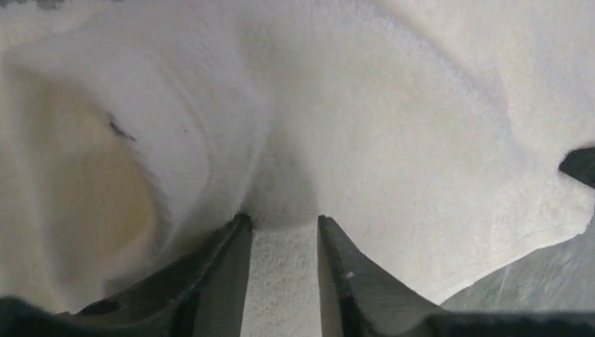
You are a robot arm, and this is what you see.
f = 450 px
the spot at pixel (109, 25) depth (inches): 4.4
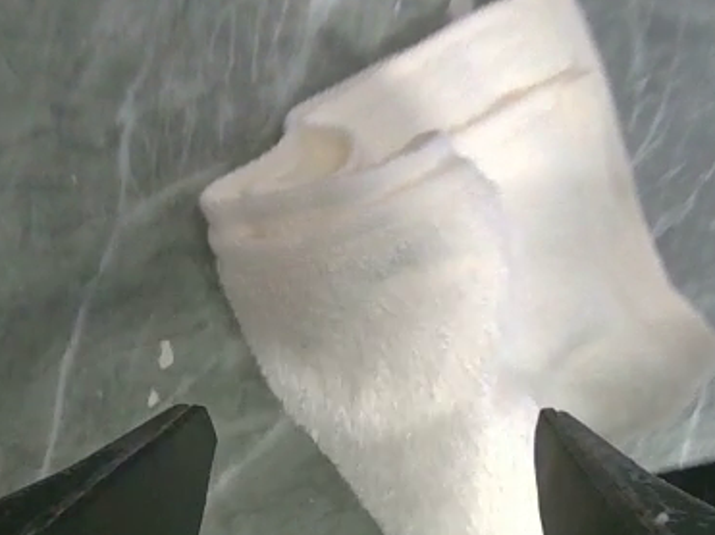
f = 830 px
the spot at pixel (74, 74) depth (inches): 7.2
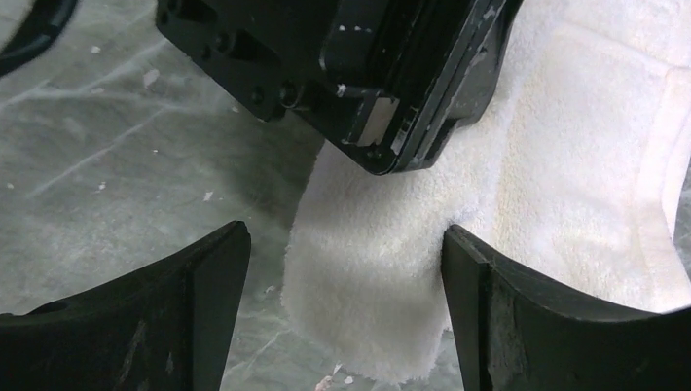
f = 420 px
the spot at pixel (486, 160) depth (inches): 5.7
